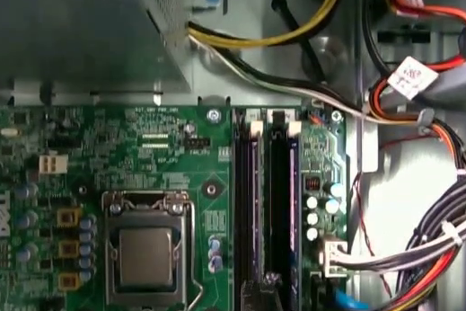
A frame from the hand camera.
Would it be a mistake to say the processor socket is farther from the camera than the grey power supply?
no
If the camera moved only as far as the processor socket is away, would it still fall short of the grey power supply?
no
To set a sponge in the opposite half of the image from the processor socket, should the robot put it in the right or left half?
right
Of two statements, 'the processor socket is left of the centre' and 'the processor socket is right of the centre', which is true, the second or the first?
the first
